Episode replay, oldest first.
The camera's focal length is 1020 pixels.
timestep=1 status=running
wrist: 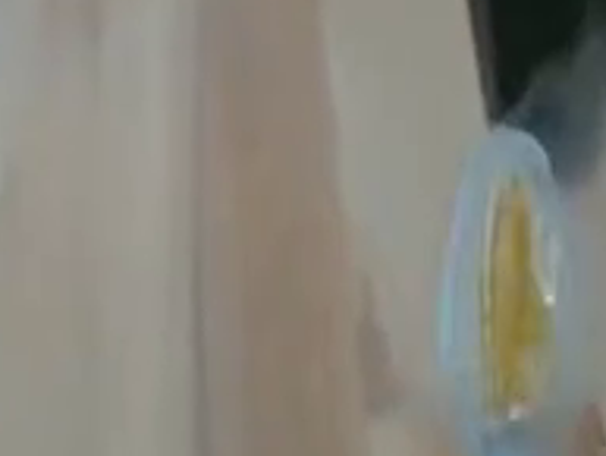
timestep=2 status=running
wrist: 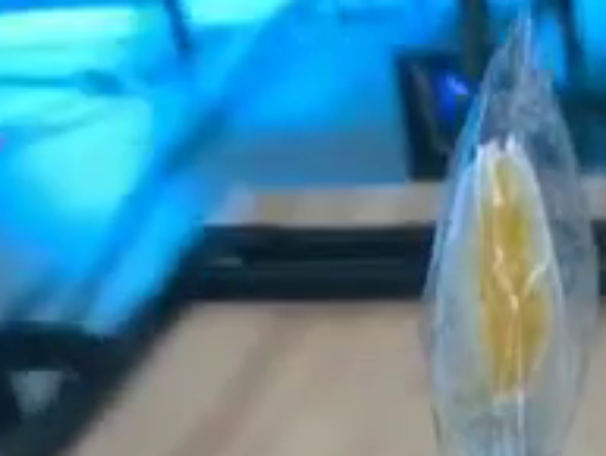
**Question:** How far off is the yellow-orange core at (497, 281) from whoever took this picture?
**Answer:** 98 mm

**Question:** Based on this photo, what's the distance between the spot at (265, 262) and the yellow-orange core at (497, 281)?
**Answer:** 614 mm

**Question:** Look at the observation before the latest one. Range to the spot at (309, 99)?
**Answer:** 254 mm

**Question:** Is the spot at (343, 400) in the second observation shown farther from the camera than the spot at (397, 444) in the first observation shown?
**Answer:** yep

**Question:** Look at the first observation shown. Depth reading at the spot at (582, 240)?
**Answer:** 206 mm

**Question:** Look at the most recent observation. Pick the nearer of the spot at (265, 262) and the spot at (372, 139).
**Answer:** the spot at (265, 262)

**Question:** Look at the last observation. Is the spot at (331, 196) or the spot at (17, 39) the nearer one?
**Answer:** the spot at (331, 196)

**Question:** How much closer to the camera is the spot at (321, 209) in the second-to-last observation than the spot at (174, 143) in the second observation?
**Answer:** 3461 mm

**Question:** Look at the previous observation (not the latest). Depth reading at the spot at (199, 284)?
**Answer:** 228 mm

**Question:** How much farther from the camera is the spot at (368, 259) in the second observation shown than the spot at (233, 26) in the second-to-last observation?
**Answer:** 403 mm

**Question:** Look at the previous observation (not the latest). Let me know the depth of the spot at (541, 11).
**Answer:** 100 mm

